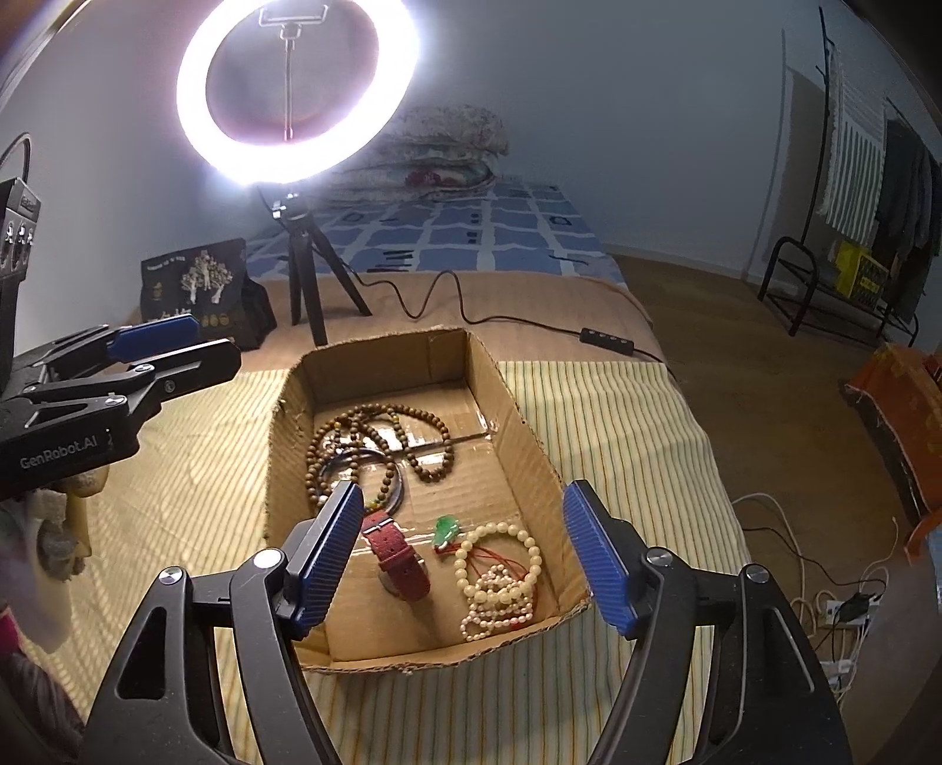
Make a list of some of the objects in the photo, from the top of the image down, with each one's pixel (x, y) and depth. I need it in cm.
black bag: [211, 283], 38.8 cm
black inline remote: [626, 347], 40.5 cm
brown bead necklace: [351, 433], 29.6 cm
cardboard box: [501, 471], 28.6 cm
green jade pendant: [447, 528], 24.2 cm
red watch: [403, 573], 17.6 cm

